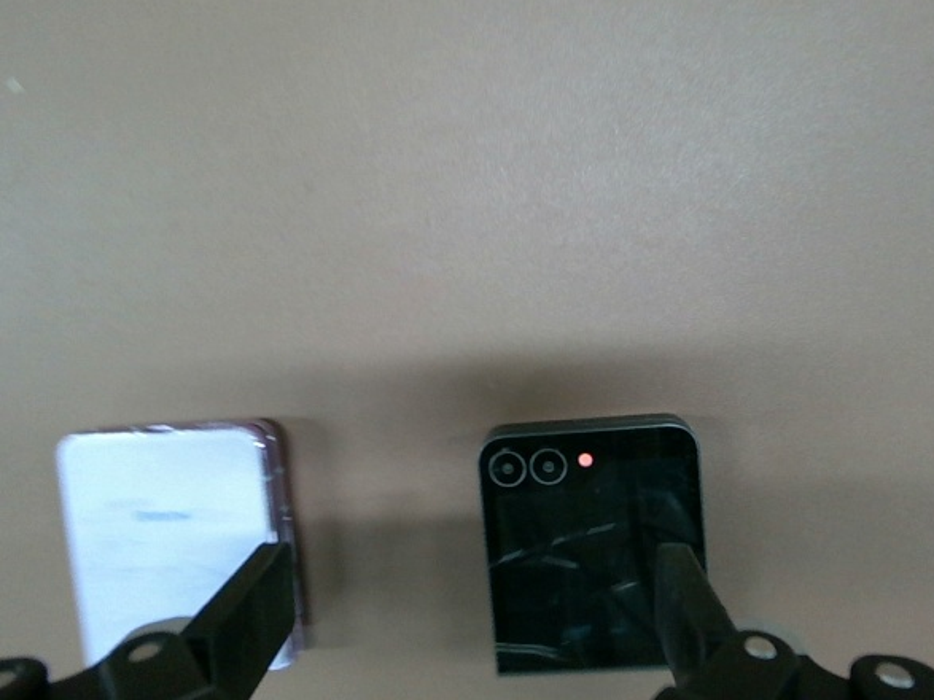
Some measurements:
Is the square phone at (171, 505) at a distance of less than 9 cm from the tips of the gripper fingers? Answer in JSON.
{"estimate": false}

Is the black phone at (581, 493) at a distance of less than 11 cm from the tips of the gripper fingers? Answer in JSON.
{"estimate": true}

